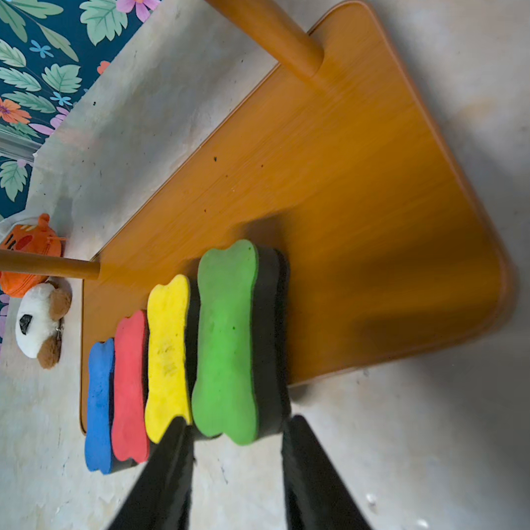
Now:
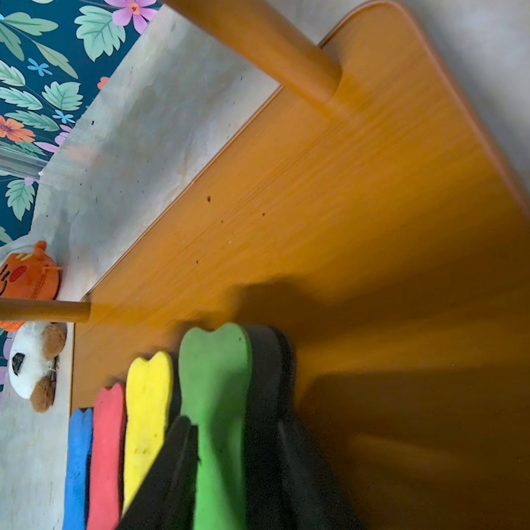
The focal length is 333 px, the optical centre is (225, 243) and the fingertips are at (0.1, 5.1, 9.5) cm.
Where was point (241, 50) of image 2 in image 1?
[251, 34]
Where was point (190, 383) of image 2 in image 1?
[208, 288]
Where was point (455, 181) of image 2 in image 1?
[399, 128]
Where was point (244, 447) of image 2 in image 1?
[251, 322]
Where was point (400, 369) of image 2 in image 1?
[360, 257]
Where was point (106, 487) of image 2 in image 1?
[131, 390]
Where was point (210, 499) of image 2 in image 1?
[225, 362]
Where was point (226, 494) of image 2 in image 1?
[237, 356]
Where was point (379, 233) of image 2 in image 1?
[348, 168]
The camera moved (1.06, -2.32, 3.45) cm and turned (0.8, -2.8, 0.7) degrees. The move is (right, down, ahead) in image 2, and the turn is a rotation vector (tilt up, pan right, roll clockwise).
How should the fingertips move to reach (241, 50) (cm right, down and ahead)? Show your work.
Match in image 1: (251, 34)
Lens distortion: small
With the camera's turn undone = (251, 34) rotated by (-0.8, 2.8, -0.7) degrees = (265, 39)
Disparity in x = 265 − 241 = 24 px
Pixels from centre = 265 − 225 = 40 px
Depth = (focal length × move right − pixels from centre × move ahead) ÷ disparity = (333 × 1.06 − 40 × 3.45) ÷ 24 = (352.98 − 138) ÷ 24 = 214.98 ÷ 24 = 9.0 cm
Right of the camera ≈ 0.4 cm
Down from the camera ≈ -4.9 cm
Offset = (right, down, depth) − fingertips = (0.4, -4.9, 9.0) − (0.1, 5.1, 9.5) = (0.3, -10.0, -0.5) cm
Is that point where the fingertips would close? no
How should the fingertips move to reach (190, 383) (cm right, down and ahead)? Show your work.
Match in image 1: (208, 288)
Lens distortion: small
With the camera's turn undone = (208, 288) rotated by (-0.8, 2.8, -0.7) degrees = (225, 293)
Disparity in y = 293 − 383 = -90 px
Pixels from centre = 293 − 243 = 50 px
Depth = (focal length × move down − pixels from centre × move ahead) ÷ disparity = (333 × (-2.32) − 50 × 3.45) ÷ (-90) = (-772.56 − 172.5) ÷ (-90) = -945.06 ÷ (-90) = 10.5 cm
Right of the camera ≈ -1.1 cm
Down from the camera ≈ 4.1 cm
Offset = (right, down, depth) − fingertips = (-1.1, 4.1, 10.5) − (0.1, 5.1, 9.5) = (-1.2, -1.0, 1.0) cm
Is that point where the fingertips would close? maybe
